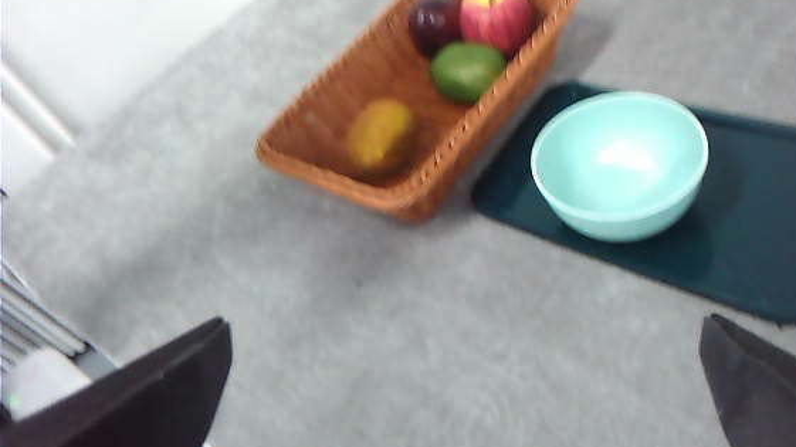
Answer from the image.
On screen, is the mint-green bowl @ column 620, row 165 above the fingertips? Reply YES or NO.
YES
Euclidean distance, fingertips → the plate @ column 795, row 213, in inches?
15.3 inches
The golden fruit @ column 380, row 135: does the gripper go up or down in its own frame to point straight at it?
down
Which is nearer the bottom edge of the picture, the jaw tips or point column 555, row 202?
the jaw tips
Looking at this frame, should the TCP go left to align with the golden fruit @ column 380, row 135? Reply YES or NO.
YES
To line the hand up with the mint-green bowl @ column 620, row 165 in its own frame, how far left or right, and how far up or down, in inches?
4.7 inches right; 3.7 inches down
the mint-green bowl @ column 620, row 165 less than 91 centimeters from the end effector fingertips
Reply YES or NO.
YES
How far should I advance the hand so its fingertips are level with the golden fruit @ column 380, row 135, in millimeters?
416 millimeters
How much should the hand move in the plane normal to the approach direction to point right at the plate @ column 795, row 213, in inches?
8.9 inches right; 4.2 inches down
